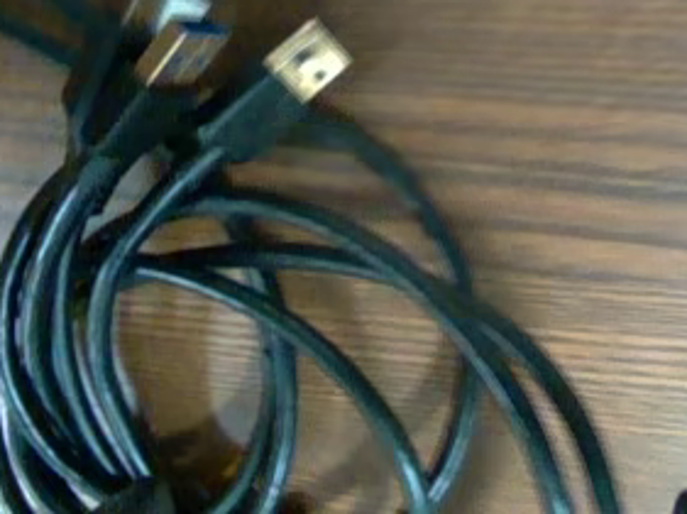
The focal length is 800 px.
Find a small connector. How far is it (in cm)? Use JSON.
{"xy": [311, 57], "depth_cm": 15.4}
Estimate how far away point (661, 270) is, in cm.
16.8
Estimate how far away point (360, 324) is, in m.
0.187
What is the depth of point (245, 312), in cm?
17.8
